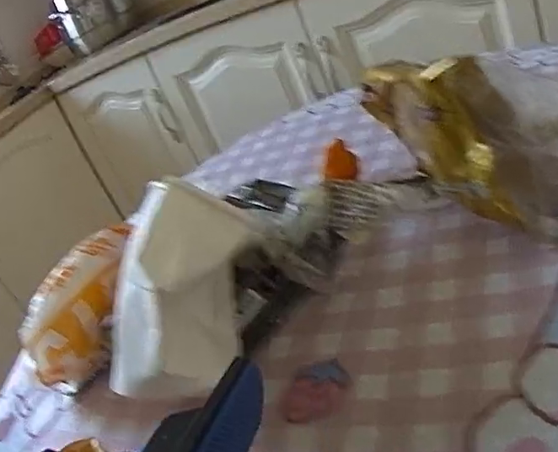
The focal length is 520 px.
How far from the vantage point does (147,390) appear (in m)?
0.179

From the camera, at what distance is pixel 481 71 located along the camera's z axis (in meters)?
0.177

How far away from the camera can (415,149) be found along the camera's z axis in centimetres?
25.3

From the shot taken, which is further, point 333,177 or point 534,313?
point 333,177

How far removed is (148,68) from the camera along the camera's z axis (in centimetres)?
112.3

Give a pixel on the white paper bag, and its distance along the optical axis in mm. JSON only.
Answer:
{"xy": [172, 289], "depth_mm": 182}

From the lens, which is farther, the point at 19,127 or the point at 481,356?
the point at 19,127

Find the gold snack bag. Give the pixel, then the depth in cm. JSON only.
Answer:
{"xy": [452, 137], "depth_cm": 19.5}

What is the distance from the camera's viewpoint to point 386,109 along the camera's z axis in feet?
0.891

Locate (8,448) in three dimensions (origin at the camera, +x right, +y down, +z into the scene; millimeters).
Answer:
(-164, 122, 252)

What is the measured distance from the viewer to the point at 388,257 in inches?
9.63

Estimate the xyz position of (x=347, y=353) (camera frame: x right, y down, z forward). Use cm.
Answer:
(2.7, 5.2, 20.7)

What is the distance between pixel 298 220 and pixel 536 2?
2.251 ft

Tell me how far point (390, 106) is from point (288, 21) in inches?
28.03

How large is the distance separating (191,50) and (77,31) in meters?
0.733

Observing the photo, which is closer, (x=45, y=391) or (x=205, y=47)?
(x=45, y=391)

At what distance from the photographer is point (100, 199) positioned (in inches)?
57.70

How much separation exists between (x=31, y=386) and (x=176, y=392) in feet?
0.548

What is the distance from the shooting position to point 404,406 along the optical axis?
173 mm
